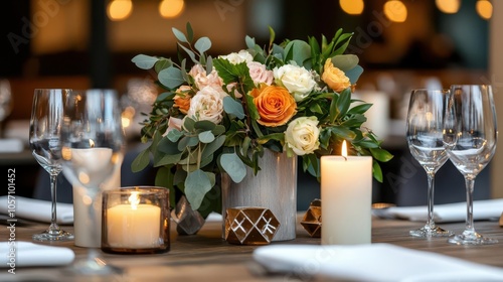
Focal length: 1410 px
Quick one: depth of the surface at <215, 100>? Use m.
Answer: 2.07 m
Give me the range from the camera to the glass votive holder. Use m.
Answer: 1.98 m
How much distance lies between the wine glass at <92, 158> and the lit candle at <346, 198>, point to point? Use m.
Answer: 0.39 m
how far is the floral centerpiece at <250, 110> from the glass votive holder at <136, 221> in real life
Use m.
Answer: 0.24 m
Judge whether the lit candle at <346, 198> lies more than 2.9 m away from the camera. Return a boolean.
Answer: false
